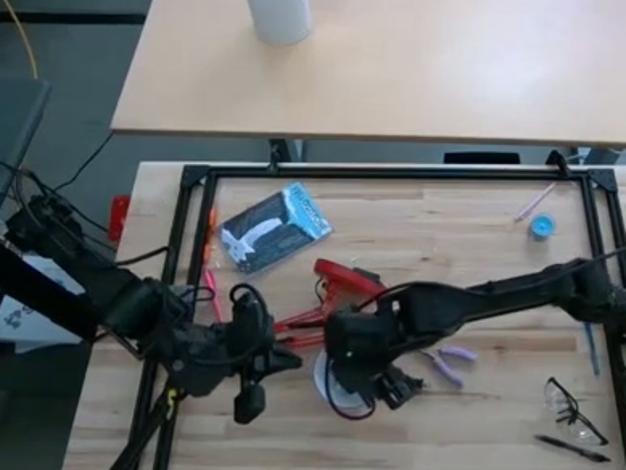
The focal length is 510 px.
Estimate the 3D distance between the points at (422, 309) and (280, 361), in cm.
22.3
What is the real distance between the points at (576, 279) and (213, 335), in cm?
50.2
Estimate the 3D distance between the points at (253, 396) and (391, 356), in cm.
19.9
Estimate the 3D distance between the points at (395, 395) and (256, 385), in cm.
21.9
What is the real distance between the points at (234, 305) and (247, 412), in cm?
17.4
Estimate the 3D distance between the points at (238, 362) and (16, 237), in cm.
33.9
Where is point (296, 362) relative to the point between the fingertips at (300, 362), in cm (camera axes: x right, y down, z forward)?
-0.3, -0.3, -1.2
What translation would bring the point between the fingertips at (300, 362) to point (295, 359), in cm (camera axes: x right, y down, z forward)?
-0.5, -0.7, -1.1
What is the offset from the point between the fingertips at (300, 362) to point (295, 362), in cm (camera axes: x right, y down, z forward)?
-0.4, -0.3, -1.5
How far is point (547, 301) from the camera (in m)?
0.67
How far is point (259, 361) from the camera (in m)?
0.69
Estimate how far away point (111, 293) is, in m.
0.60
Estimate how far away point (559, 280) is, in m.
0.67
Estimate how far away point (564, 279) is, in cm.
66.6
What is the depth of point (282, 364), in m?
0.72
